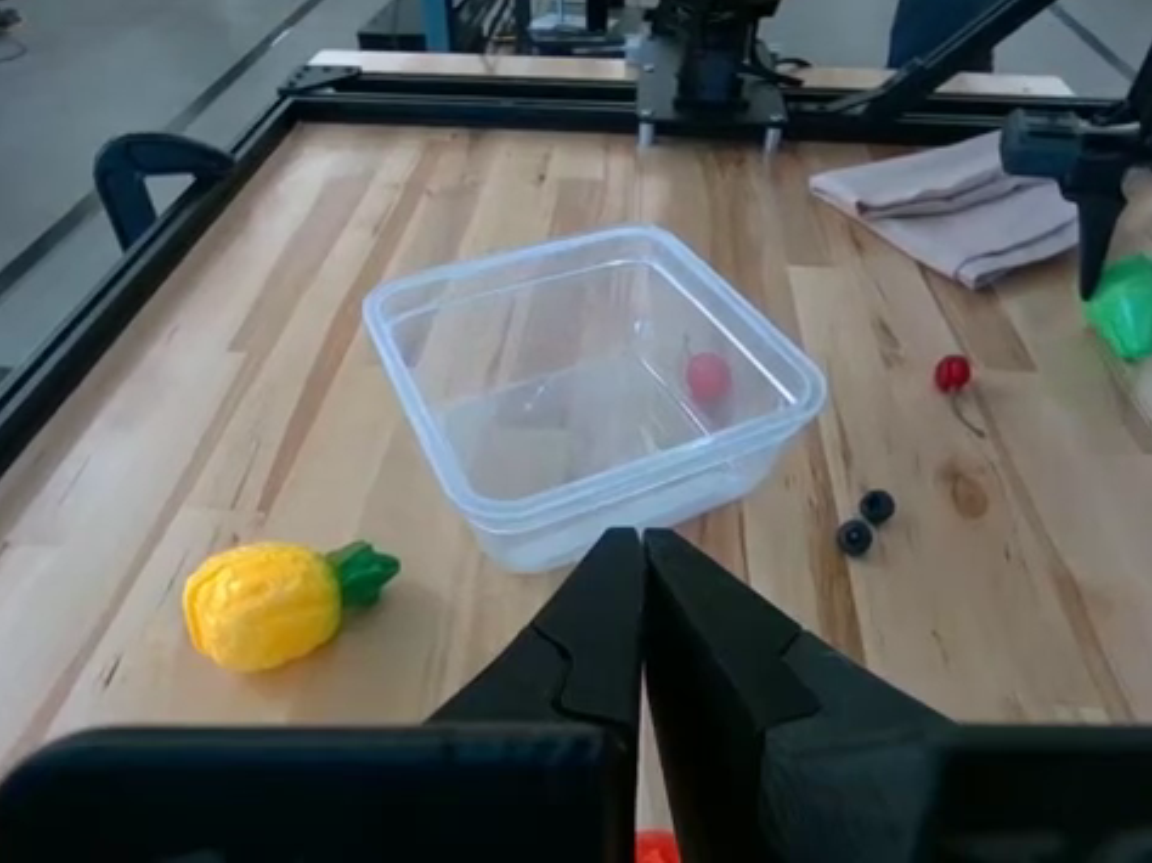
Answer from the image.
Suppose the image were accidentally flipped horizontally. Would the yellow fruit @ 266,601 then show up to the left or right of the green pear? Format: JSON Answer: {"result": "right"}
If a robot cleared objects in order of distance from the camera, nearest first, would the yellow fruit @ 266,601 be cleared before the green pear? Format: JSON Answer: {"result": "yes"}
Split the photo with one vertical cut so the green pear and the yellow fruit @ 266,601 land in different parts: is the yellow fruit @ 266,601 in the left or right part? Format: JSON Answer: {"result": "left"}
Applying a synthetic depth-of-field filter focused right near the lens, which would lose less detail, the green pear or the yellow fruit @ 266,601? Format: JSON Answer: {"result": "the yellow fruit"}
